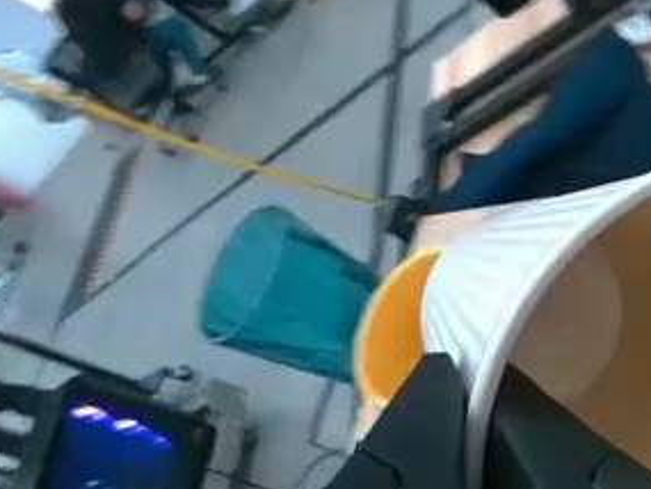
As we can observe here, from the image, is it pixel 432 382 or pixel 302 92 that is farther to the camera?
pixel 302 92

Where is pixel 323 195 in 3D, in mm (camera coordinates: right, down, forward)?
(-3, -201, 3088)

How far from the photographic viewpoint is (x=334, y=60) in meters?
3.69

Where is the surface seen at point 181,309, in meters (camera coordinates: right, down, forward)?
(-0.689, 0.318, 3.670)

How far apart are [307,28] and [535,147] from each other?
377.7 centimetres

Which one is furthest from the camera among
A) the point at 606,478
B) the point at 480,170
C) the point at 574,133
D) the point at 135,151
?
the point at 135,151

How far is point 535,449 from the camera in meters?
0.07

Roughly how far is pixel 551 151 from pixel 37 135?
495.6 centimetres

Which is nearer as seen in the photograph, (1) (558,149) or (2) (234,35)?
(1) (558,149)

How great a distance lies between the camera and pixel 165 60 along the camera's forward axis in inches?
181.55

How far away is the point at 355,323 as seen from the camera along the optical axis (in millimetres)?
428

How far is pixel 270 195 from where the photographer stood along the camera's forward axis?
3500mm

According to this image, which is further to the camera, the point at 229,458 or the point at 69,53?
the point at 69,53

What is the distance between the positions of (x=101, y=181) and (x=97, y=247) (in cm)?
46.6

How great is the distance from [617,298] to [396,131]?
2.74 meters

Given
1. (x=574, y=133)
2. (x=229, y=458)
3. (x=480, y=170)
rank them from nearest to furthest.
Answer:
(x=574, y=133), (x=480, y=170), (x=229, y=458)

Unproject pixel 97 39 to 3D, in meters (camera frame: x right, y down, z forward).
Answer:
(-1.312, -1.184, 4.460)

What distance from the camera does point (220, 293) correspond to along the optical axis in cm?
44.6

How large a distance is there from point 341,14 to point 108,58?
1.50 metres

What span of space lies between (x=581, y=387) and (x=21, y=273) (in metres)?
5.13

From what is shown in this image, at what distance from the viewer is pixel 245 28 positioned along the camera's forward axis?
4.63 m

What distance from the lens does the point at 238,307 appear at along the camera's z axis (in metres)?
0.42

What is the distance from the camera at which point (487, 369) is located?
0.08 meters
